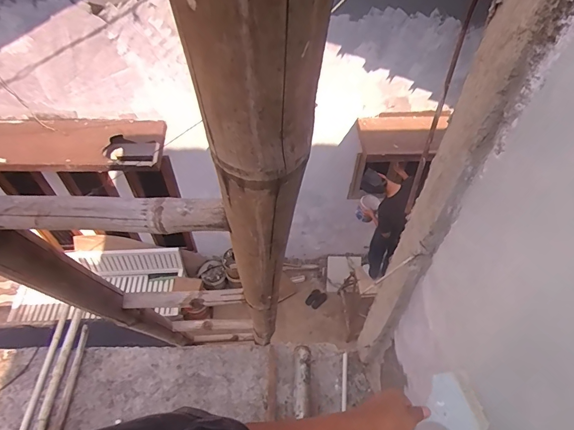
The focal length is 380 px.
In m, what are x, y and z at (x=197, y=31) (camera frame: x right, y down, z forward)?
(-0.033, -0.068, 0.142)

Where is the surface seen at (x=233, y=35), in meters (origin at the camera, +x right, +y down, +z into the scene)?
(-0.019, -0.066, 0.140)

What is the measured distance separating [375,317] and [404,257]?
397mm

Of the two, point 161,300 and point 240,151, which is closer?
point 240,151

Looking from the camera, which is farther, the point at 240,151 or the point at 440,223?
the point at 440,223

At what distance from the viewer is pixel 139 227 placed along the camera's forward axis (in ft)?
1.27

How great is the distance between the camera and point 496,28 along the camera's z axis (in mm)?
529

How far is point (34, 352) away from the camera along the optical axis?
1.55m

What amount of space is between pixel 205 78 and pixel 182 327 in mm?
1203

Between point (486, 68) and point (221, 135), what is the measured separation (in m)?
0.51

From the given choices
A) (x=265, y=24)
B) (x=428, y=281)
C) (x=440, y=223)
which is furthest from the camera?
(x=428, y=281)

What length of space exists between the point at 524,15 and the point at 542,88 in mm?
93

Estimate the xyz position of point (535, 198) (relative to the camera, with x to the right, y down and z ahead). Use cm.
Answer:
(33.7, -2.3, 50.6)

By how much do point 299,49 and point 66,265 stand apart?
0.57 meters

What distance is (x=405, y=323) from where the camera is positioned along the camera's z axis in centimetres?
107.2

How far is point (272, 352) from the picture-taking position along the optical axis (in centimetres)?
156.1

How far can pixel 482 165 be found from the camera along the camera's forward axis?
0.62 m

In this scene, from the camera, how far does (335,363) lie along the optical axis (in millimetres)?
1519

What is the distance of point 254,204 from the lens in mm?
284

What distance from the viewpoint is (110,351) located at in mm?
1582

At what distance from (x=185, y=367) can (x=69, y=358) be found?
1.512ft

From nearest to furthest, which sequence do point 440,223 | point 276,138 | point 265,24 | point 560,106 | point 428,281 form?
point 265,24
point 276,138
point 560,106
point 440,223
point 428,281

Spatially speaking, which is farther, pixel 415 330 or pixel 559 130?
pixel 415 330
